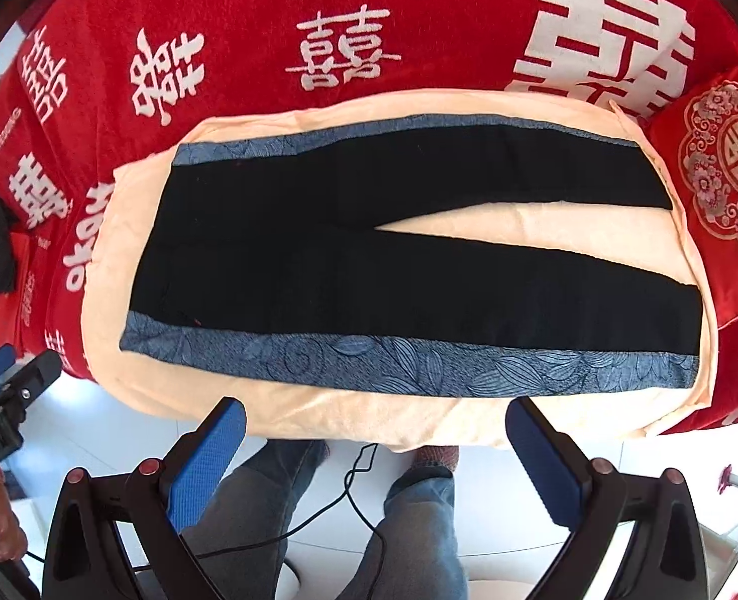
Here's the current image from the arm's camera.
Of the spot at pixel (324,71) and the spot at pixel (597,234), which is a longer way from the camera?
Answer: the spot at pixel (324,71)
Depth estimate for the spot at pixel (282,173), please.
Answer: 42.2 centimeters
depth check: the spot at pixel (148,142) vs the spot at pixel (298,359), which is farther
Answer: the spot at pixel (148,142)
